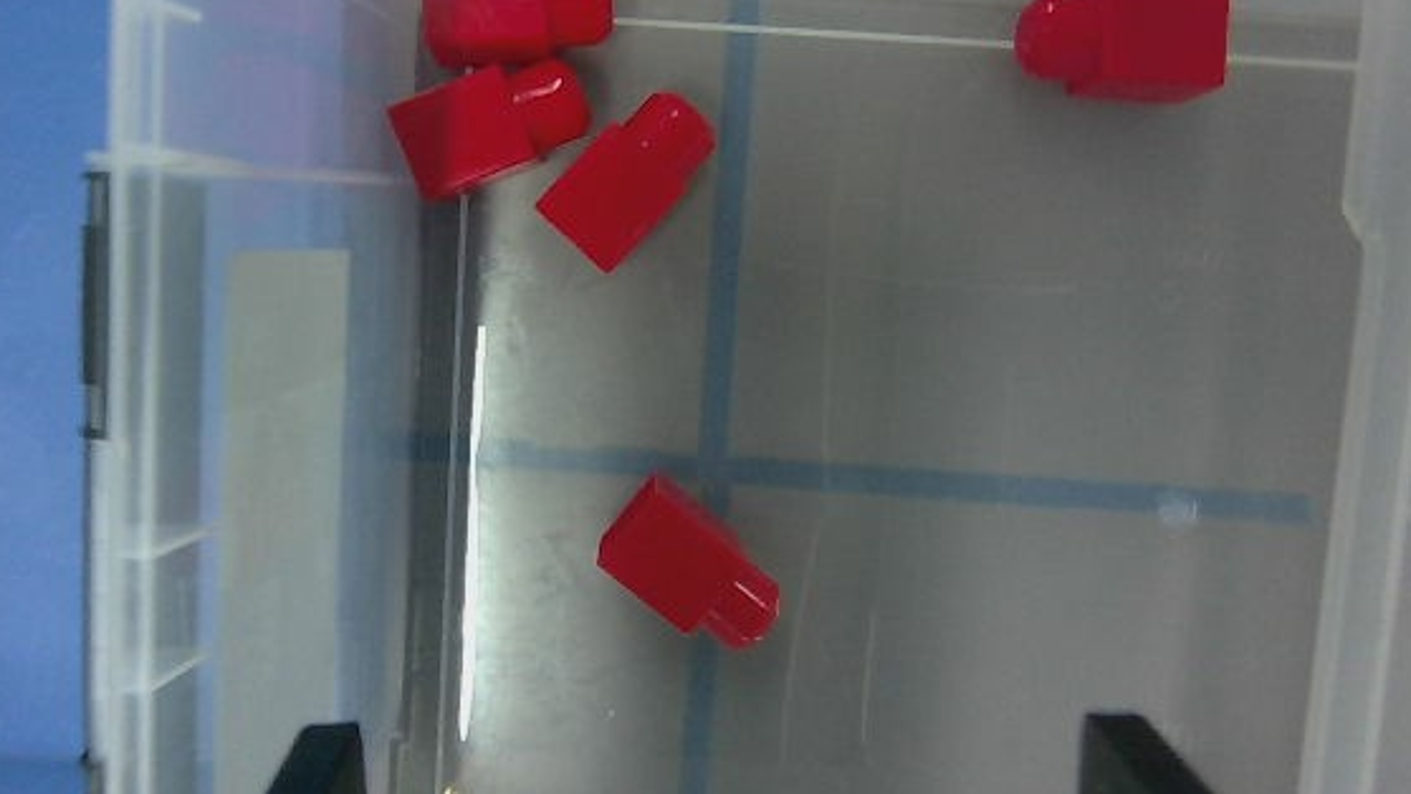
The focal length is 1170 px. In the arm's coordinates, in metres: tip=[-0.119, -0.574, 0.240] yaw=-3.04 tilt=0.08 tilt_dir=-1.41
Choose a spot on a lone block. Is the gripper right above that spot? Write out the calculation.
Lone block: at (689, 560)
Going straight down, the gripper lands at: (670, 467)
Error right in the image ≈ 0.006 m
Error up in the image ≈ -0.025 m
Image right, in the arm's axes = (cos(yaw), sin(yaw)) = (cos(-3.04), sin(-3.04)) = (-0.995, -0.101)
Image up, in the arm's axes = (-sin(yaw), cos(yaw)) = (0.101, -0.995)
Move = error right * image right + error up * image up = 0.006 * (-0.995, -0.101) + (-0.025) * (0.101, -0.995) = (-0.008, 0.024) m
Goal = tip + move = (-0.119, -0.574) + (-0.008, 0.024) = (-0.127, -0.550) m
Distance to move = sqrt((-0.008)^2 + 0.024^2) = 0.025 m
Lined up (within 0.02 m)? 0.025 >= 0.02, so no
